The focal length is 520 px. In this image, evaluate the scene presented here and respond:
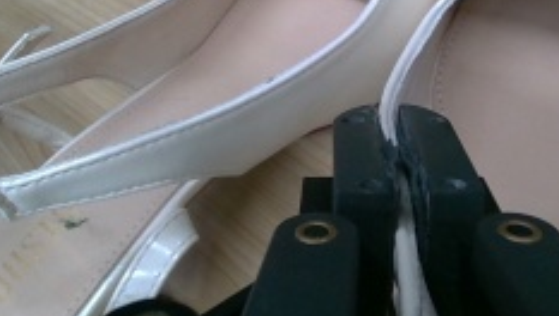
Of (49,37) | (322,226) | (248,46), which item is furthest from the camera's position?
(49,37)

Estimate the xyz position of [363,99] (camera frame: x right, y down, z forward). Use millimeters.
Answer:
(23, -16, 139)

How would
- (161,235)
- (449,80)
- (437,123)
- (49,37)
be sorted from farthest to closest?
1. (49,37)
2. (449,80)
3. (161,235)
4. (437,123)

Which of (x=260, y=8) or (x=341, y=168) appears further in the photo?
(x=260, y=8)

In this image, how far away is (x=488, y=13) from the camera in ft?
0.49

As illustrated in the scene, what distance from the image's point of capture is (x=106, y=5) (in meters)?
0.25

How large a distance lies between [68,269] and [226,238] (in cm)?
5.8

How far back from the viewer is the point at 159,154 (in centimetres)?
9.9

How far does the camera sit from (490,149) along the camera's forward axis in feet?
0.46

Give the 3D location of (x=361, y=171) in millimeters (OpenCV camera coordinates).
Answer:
(13, 2, 83)

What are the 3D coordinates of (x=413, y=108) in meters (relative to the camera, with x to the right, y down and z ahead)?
(0.029, -0.010, 0.108)

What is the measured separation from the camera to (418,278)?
81 millimetres

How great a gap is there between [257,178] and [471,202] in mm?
117

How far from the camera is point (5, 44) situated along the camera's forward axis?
11.24 inches

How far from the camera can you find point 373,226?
0.08m

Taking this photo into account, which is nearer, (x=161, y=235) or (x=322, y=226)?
(x=322, y=226)

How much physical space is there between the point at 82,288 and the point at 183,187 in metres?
0.03

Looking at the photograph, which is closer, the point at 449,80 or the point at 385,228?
the point at 385,228

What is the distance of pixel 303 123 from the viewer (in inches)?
5.00

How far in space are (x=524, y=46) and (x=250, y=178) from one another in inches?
3.96

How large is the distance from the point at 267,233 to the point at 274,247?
110 mm

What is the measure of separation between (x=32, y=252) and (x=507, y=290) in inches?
4.93

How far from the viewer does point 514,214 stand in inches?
2.84
